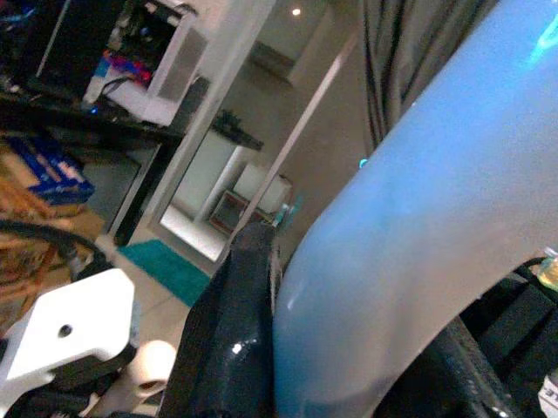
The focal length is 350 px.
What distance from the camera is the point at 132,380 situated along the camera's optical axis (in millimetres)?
165

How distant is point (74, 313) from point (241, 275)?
126 mm

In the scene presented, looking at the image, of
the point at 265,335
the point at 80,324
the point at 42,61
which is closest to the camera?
the point at 265,335

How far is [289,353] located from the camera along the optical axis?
61 mm

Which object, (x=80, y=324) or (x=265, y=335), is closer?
(x=265, y=335)

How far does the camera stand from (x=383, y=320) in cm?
7.0

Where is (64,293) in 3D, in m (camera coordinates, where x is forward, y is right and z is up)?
(0.164, -0.102, -0.040)

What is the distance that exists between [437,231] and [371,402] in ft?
0.112

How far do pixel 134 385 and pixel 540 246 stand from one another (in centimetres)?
17.3

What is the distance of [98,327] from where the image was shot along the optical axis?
0.147 meters

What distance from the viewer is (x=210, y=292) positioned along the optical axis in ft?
0.211

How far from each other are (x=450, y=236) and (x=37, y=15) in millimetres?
1117

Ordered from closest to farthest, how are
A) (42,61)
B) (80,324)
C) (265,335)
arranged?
(265,335), (80,324), (42,61)

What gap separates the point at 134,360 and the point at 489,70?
0.579 ft

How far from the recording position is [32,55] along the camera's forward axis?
890 mm

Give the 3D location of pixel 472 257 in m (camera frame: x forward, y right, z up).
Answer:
(0.068, 0.038, -0.010)

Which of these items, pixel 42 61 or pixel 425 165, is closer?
pixel 425 165

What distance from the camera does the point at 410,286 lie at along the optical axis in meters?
0.070

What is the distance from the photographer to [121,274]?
171 millimetres

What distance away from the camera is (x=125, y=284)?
0.165 meters

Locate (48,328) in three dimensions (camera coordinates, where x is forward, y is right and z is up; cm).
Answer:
(15.0, -10.0, -5.2)

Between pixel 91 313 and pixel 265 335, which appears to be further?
pixel 91 313

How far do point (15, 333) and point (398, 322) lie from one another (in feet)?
0.571
